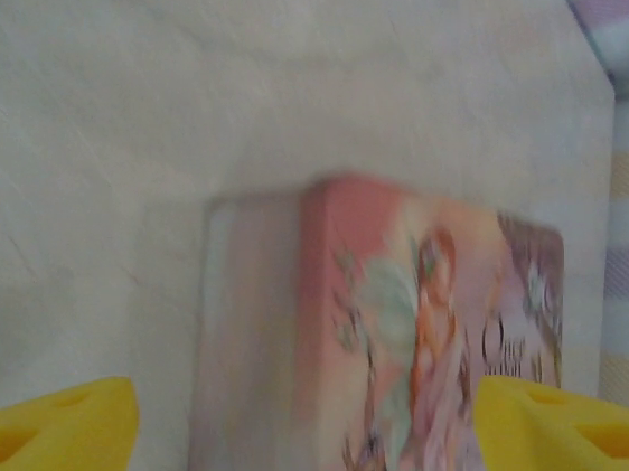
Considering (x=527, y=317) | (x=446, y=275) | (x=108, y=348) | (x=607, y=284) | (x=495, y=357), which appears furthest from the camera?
(x=607, y=284)

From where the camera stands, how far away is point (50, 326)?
16.6 centimetres

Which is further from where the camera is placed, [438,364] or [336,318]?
[438,364]

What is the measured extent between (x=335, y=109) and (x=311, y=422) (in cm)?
19.4

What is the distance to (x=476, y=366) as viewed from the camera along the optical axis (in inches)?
8.88

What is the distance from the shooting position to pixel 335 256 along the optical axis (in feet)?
0.508

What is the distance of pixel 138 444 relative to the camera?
0.189 meters

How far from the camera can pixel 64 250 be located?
17.0 cm

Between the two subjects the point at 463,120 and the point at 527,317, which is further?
the point at 463,120

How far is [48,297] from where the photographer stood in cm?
16.6

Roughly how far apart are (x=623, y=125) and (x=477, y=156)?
58.2cm

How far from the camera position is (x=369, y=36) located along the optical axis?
0.999 ft

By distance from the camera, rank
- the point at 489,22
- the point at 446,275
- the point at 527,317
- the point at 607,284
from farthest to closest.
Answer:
the point at 607,284 → the point at 489,22 → the point at 527,317 → the point at 446,275

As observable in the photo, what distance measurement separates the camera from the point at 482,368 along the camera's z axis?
23.1 centimetres

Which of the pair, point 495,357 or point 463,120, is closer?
point 495,357

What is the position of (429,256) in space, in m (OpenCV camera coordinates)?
(0.050, 0.009, 0.194)

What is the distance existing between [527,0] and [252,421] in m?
0.546

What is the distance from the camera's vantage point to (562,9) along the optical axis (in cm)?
58.3

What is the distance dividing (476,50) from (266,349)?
0.367 meters

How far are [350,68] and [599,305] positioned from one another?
0.607m

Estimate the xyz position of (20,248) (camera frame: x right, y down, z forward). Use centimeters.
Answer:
(-11.0, 0.5, 16.0)

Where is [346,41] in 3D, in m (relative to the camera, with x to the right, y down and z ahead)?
(0.021, -0.127, 0.287)

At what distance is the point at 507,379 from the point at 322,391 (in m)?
0.075
